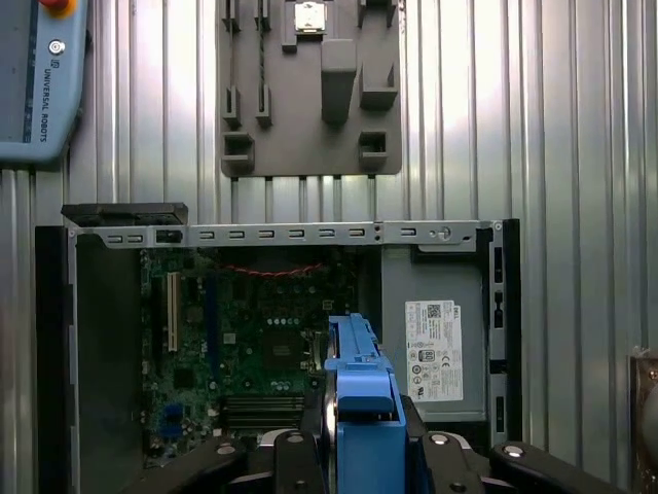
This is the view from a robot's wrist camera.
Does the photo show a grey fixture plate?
Yes
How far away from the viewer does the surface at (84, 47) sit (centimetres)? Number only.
47.0
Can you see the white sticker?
Yes
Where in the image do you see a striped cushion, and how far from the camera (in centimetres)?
Not in the image
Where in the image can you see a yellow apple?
Not found
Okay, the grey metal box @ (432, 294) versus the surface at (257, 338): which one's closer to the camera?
grey metal box @ (432, 294)
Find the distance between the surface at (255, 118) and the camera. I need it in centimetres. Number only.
46.1
